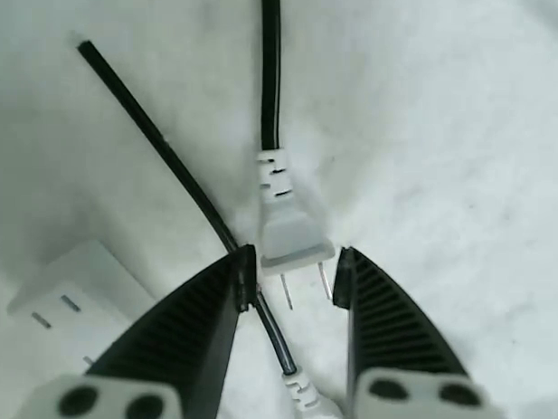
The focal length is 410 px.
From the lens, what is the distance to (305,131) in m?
0.129

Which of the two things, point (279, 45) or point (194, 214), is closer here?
point (279, 45)

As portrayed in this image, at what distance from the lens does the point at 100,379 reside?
0.077 m

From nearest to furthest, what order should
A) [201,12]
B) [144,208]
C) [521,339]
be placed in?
[201,12], [144,208], [521,339]

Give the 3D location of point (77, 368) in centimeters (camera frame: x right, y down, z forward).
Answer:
(-7.8, 6.2, 16.0)

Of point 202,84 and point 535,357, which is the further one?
point 535,357

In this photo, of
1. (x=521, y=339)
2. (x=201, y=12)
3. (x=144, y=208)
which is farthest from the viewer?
(x=521, y=339)

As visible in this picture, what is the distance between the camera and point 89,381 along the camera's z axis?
7.6cm

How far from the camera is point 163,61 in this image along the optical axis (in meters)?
0.121

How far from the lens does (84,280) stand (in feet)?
0.459

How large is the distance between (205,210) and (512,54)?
0.106 m

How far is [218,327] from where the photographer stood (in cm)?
10.1

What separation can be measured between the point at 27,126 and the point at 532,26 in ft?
0.506

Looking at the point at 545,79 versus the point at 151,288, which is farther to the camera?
the point at 151,288

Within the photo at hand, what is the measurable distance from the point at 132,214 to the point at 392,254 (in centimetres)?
9.2

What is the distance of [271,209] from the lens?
0.136 metres

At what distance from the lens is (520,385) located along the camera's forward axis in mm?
172

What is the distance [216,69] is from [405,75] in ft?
0.186

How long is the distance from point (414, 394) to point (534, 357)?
0.125 metres

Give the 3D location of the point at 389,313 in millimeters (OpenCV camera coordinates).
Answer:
(27, 25, 99)

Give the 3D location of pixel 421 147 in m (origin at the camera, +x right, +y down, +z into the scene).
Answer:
(0.046, -0.020, 0.131)

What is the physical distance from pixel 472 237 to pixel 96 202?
0.131m

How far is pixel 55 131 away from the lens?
0.423 feet
